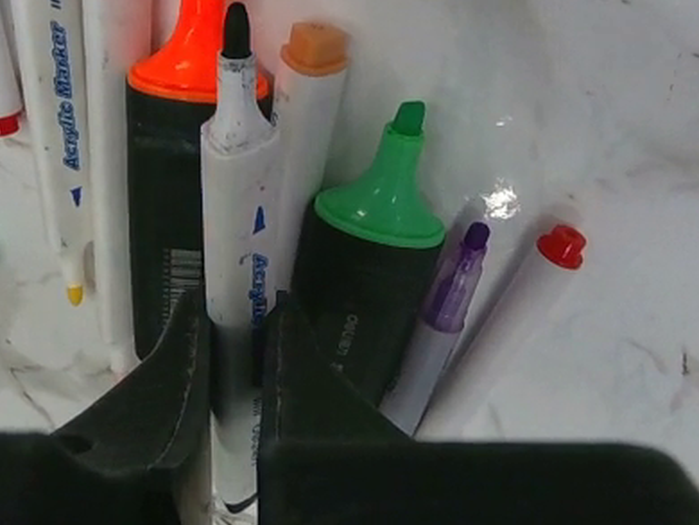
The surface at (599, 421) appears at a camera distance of 0.180 meters.
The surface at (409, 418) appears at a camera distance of 0.176 meters.
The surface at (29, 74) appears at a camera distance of 0.133 meters.
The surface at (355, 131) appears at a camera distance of 0.144 meters.
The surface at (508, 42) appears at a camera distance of 0.131 meters.
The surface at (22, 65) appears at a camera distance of 0.134 meters.
